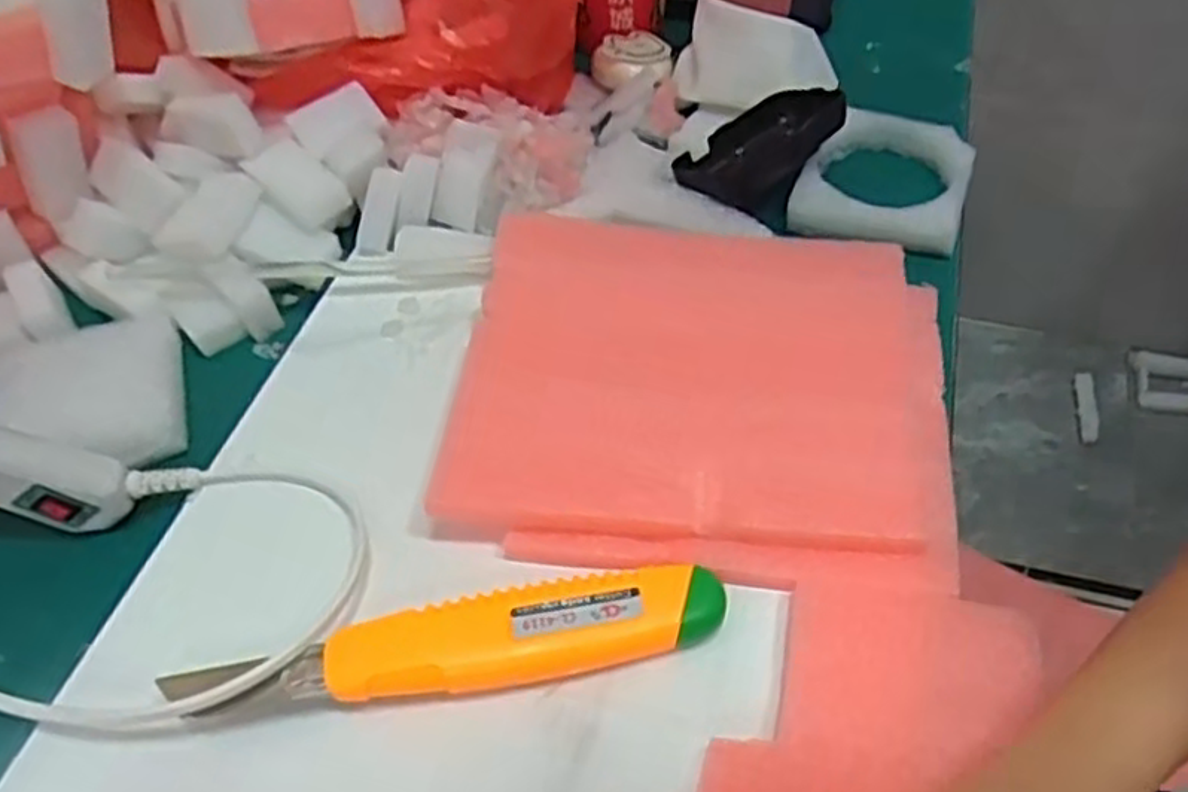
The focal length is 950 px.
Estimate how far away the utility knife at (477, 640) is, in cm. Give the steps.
Edges: (172, 701), (725, 593)
True size parallel to the image plane: about 20.2 cm
Size in the image = sqrt((725 - 172)^2 + (701 - 593)^2) = 563 px
Distance = focal length * true size / size in the image = 950 * 20.2 / 563 = 34.1 cm
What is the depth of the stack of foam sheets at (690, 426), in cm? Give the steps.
Edges: (450, 405), (950, 453)
True size parallel to the image plane: about 22.5 cm
Size in the image = sqrt((950 - 450)^2 + (453 - 405)^2) = 502 px
Distance = focal length * true size / size in the image = 950 * 22.5 / 502 = 42.6 cm
